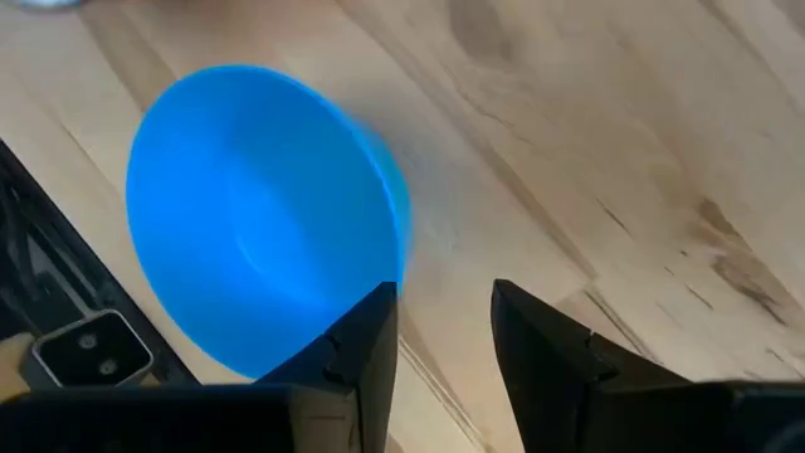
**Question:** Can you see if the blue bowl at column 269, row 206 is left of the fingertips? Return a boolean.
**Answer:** True

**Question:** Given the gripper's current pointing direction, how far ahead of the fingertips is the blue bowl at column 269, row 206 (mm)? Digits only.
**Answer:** 90

